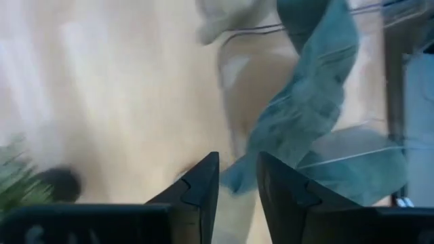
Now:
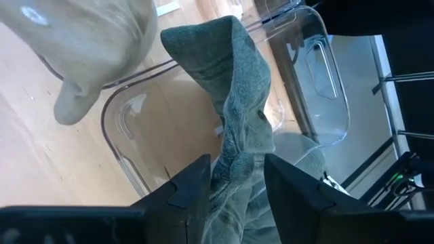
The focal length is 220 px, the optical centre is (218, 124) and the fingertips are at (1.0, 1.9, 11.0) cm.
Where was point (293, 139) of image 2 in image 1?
[373, 136]
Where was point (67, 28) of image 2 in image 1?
out of view
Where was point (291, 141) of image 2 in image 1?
[370, 137]
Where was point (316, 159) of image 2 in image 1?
[393, 163]
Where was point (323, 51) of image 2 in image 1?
out of view
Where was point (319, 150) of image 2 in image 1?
[401, 153]
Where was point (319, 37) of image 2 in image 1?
out of view
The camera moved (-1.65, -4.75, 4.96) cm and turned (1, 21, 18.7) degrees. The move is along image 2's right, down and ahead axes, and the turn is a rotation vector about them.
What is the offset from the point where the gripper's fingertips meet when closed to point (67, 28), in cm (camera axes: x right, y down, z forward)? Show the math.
In image 1: out of view, so can't triangulate
Depth: about 9.9 cm
Right of the camera = (x - centre x) * depth / focal length = (67 - 218) * 9.9 / 220 = -6.8 cm
Down from the camera = (y - centre y) * depth / focal length = (28 - 124) * 9.9 / 220 = -4.3 cm
From the fingertips = (right, down, depth) - fingertips = (-6.8, -4.3, 9.9) - (1.0, 1.9, 11.0) = (-7.8, -6.2, -1.1) cm
Would closing now pinch that exact spot? no
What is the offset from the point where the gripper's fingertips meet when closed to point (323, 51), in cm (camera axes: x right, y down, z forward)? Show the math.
In image 1: out of view, so can't triangulate
Depth: about 27.8 cm
Right of the camera: about 13.4 cm
Down from the camera: about -9.3 cm
From the fingertips = (right, down, depth) - fingertips = (13.4, -9.3, 27.8) - (1.0, 1.9, 11.0) = (12.4, -11.2, 16.8) cm
Would closing now pinch that exact spot? no
